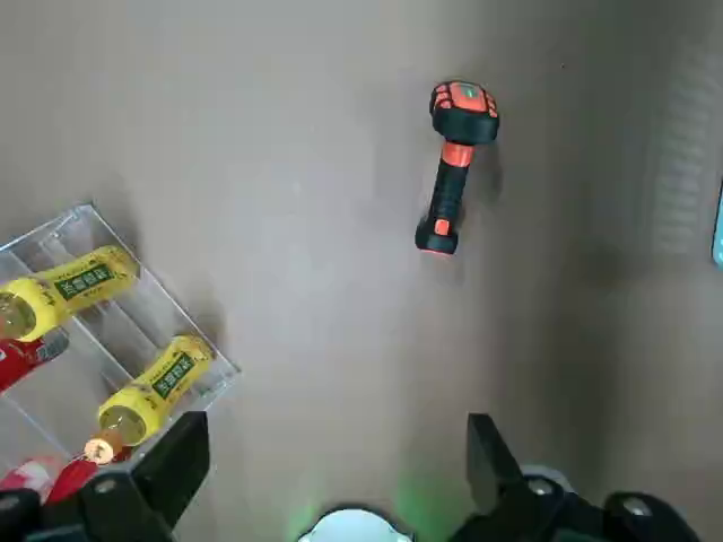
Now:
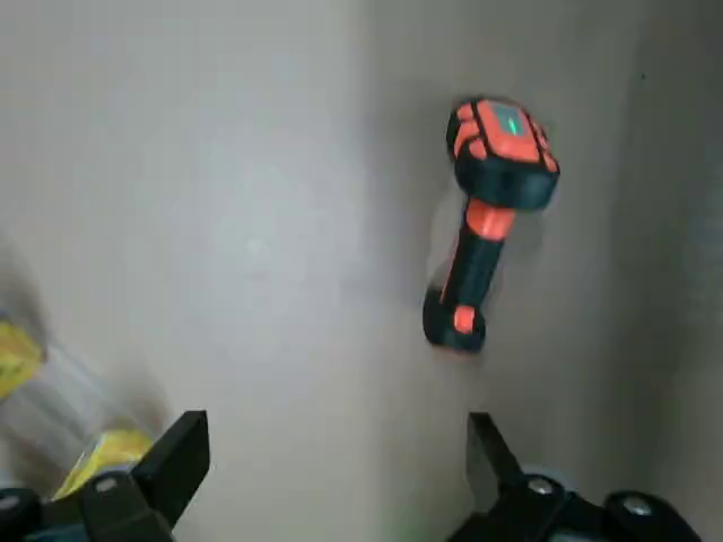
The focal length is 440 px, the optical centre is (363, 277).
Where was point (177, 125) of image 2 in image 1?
[248, 102]
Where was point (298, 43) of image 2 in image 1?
[331, 46]
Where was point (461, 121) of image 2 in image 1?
[438, 93]
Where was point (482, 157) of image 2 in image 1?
[448, 108]
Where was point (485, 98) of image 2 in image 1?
[455, 81]
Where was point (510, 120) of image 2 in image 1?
[469, 90]
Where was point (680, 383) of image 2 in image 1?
[618, 301]
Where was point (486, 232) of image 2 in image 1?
[454, 160]
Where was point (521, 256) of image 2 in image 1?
[487, 196]
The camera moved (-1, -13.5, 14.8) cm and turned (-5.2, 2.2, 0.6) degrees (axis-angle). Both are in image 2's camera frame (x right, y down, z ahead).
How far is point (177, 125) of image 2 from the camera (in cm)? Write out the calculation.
Match in image 1: (248, 102)
Lens distortion: small
Without the rotation = (248, 102) rotated by (5.2, -2.2, -0.6) degrees = (222, 53)
Parallax in y = 53 - 125 = -72 px
Pixels from centre = 53 - 277 = -224 px
Depth = (focal length * move down - pixels from centre * move ahead) / parallax = (440 * (-13.5) - (-224) * 14.8) / (-72) = (-5940 - (-3315.2)) / (-72) = -2624.8 / (-72) = 36.5 cm
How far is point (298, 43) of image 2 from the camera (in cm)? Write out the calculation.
Match in image 1: (331, 46)
Lens distortion: small
Without the rotation = (331, 46) rotated by (5.2, -2.2, -0.6) degrees = (309, -8)
Parallax in y = -8 - 43 = -51 px
Pixels from centre = -8 - 277 = -285 px
Depth = (focal length * move down - pixels from centre * move ahead) / parallax = (440 * (-13.5) - (-285) * 14.8) / (-51) = (-5940 - (-4218)) / (-51) = -1722 / (-51) = 33.8 cm
